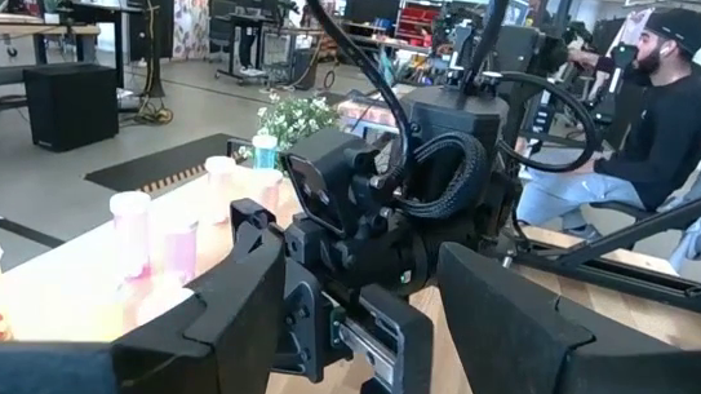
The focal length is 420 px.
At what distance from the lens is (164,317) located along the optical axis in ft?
0.210

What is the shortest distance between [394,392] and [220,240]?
0.736 ft

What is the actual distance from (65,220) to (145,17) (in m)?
2.875

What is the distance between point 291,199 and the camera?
0.475m

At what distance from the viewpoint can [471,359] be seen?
8.9 cm

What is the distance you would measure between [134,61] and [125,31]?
1.327ft

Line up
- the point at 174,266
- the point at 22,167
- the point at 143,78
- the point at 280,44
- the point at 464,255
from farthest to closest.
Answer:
1. the point at 280,44
2. the point at 143,78
3. the point at 22,167
4. the point at 174,266
5. the point at 464,255

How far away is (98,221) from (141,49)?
2842mm

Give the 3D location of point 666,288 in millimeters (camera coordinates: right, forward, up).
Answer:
(505, 689, -147)

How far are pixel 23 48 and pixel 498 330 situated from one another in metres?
4.857

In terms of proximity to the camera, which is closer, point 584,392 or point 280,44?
point 584,392

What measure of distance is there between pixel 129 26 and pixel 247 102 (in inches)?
56.29

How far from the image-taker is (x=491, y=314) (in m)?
0.081

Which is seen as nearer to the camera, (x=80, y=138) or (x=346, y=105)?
(x=346, y=105)

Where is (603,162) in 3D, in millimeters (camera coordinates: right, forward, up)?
(1028, 1737, 142)

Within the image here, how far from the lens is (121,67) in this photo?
13.353 feet

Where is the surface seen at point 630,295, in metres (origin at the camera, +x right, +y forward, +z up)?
(0.445, 0.684, -0.156)

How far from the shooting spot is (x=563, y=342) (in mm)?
62

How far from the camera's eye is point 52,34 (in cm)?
300.9

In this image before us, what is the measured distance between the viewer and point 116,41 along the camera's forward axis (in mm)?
3897

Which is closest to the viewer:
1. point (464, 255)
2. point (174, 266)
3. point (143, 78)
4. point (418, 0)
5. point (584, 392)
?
point (584, 392)

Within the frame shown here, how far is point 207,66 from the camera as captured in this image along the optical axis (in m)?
6.248

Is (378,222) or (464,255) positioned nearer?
(464,255)
